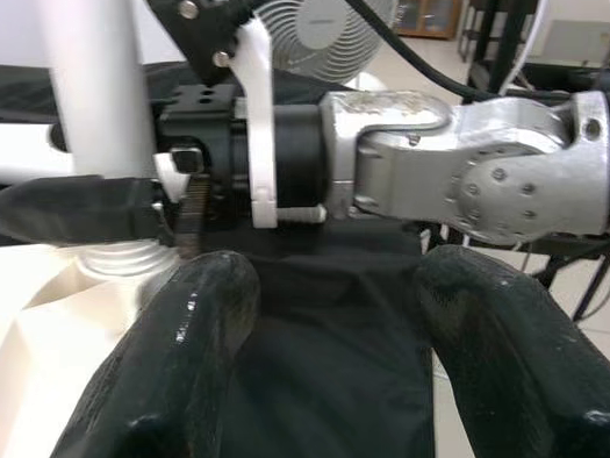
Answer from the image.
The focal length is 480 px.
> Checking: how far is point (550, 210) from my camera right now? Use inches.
7.3 inches
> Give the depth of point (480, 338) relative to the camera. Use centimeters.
7.6 centimeters
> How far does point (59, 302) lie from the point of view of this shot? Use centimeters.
20.2 centimeters
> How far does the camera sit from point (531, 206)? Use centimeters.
18.5 centimeters
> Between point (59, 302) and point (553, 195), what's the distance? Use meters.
0.207 meters
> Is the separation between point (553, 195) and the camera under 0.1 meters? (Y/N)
N
